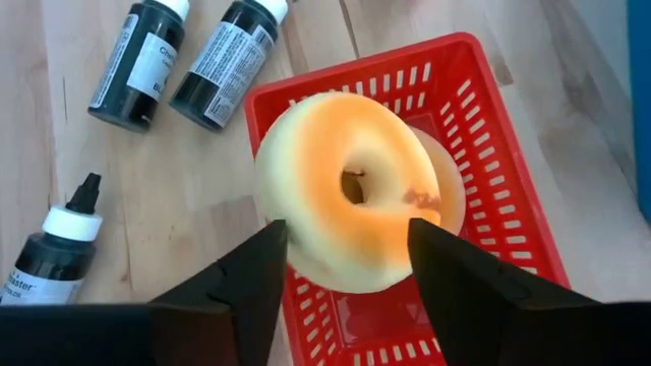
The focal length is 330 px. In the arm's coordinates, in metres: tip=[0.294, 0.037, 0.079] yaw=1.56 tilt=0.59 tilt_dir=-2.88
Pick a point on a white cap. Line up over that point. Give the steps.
White cap: at (71, 225)
Going straight down, the gripper lands at: (355, 236)
Gap right in the picture ≈ -0.172 m
Gap up in the picture ≈ 0.009 m
Picture right, in the arm's axes = (cos(yaw), sin(yaw)) = (cos(1.56), sin(1.56)) = (0.011, 1.000)
Picture up, in the arm's axes = (-sin(yaw), cos(yaw)) = (-1.000, 0.011)
Move = gap right × picture right + gap up × picture up = -0.172 × (0.011, 1.000) + 0.009 × (-1.000, 0.011) = (-0.011, -0.172) m
New position = tip + move = (0.294, 0.037) + (-0.011, -0.172) = (0.283, -0.135) m
Distance to move = √((-0.011)² + (-0.172)²) = 0.172 m
Already lined up (within 0.02 m)? 0.172 ≥ 0.02, so no
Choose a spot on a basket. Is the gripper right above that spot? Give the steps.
Basket: at (428, 79)
Going straight down, the gripper lands at: (355, 236)
Gap right in the picture ≈ 0.036 m
Gap up in the picture ≈ 0.086 m
Picture right, in the arm's axes = (cos(yaw), sin(yaw)) = (cos(1.56), sin(1.56)) = (0.011, 1.000)
Picture up, in the arm's axes = (-sin(yaw), cos(yaw)) = (-1.000, 0.011)
Move = gap right × picture right + gap up × picture up = 0.036 × (0.011, 1.000) + 0.086 × (-1.000, 0.011) = (-0.086, 0.037) m
New position = tip + move = (0.294, 0.037) + (-0.086, 0.037) = (0.208, 0.074) m
Distance to move = √((-0.086)² + 0.037²) = 0.094 m
Lined up (within 0.02 m)? 0.094 ≥ 0.02, so no
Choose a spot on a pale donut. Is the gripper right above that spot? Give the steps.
Pale donut: at (338, 133)
Going straight down, the gripper lands at: (355, 236)
Gap right in the picture ≈ -0.005 m
Gap up in the picture ≈ 0.036 m
Picture right, in the arm's axes = (cos(yaw), sin(yaw)) = (cos(1.56), sin(1.56)) = (0.011, 1.000)
Picture up, in the arm's axes = (-sin(yaw), cos(yaw)) = (-1.000, 0.011)
Move = gap right × picture right + gap up × picture up = -0.005 × (0.011, 1.000) + 0.036 × (-1.000, 0.011) = (-0.036, -0.005) m
New position = tip + move = (0.294, 0.037) + (-0.036, -0.005) = (0.258, 0.032) m
Distance to move = √((-0.036)² + (-0.005)²) = 0.036 m
Lined up (within 0.02 m)? 0.036 ≥ 0.02, so no
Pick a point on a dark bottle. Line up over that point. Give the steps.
Dark bottle: at (143, 57)
Going straight down, the gripper lands at: (355, 236)
Gap right in the picture ≈ -0.133 m
Gap up in the picture ≈ 0.112 m
Picture right, in the arm's axes = (cos(yaw), sin(yaw)) = (cos(1.56), sin(1.56)) = (0.011, 1.000)
Picture up, in the arm's axes = (-sin(yaw), cos(yaw)) = (-1.000, 0.011)
Move = gap right × picture right + gap up × picture up = -0.133 × (0.011, 1.000) + 0.112 × (-1.000, 0.011) = (-0.113, -0.132) m
New position = tip + move = (0.294, 0.037) + (-0.113, -0.132) = (0.181, -0.095) m
Distance to move = √((-0.113)² + (-0.132)²) = 0.174 m
Already lined up (within 0.02 m)? 0.174 ≥ 0.02, so no
